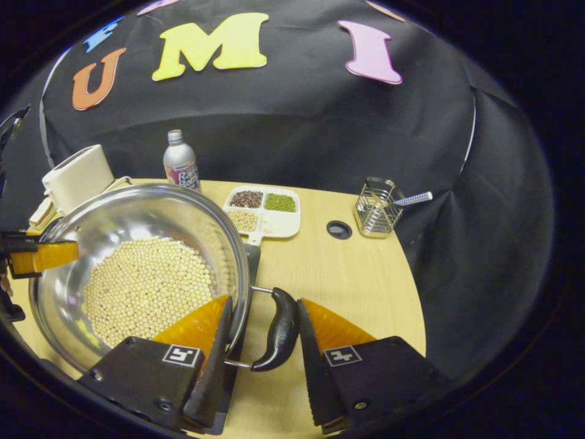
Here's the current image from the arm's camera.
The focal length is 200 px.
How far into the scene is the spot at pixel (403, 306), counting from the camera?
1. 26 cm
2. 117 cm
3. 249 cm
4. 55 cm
1
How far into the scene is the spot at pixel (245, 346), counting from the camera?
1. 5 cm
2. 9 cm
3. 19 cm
3
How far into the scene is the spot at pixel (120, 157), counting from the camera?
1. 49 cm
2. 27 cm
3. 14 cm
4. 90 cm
1
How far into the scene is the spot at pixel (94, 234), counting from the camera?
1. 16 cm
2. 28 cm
1
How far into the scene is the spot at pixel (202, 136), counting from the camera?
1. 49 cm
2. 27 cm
1
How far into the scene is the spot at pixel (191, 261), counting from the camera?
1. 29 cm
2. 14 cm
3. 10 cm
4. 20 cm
4
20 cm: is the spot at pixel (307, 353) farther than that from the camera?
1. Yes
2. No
2
